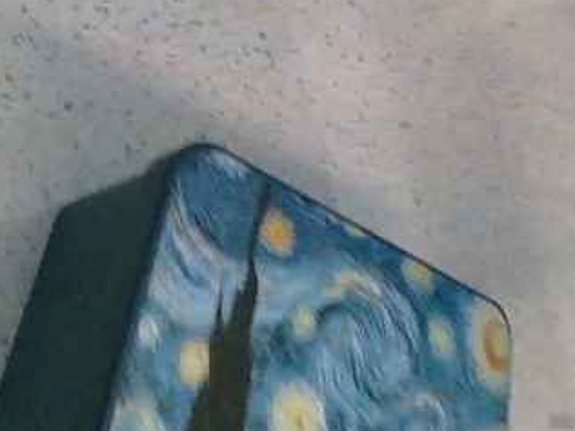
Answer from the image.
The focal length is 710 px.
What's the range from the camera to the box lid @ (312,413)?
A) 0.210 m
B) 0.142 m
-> A)
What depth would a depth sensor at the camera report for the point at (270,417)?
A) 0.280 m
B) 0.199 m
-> B)
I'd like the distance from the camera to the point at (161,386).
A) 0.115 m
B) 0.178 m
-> B)
